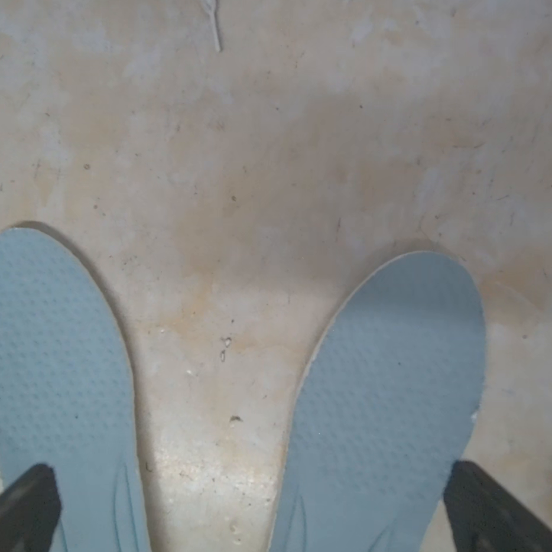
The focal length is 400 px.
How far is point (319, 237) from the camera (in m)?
0.199
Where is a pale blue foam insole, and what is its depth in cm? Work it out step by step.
Location: (388, 398)
Edge pixels: (296, 403), (468, 439)
Size in the image = √((468 - 296)² + (439 - 403)²) = 176 px
Physical size ≈ 8.3 cm
Distance = focal length × physical size / size in the image = 400 × 8.3 / 176 = 18.9 cm
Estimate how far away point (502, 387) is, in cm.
19.0
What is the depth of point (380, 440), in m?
0.195
